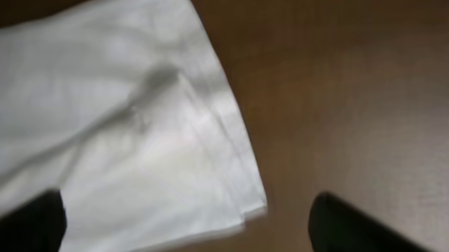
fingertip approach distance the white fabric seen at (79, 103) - 211 mm
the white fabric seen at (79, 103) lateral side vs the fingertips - left
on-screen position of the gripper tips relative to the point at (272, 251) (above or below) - above
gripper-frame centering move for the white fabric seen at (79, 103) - left: 112 mm, down: 70 mm
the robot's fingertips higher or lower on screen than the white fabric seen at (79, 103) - lower
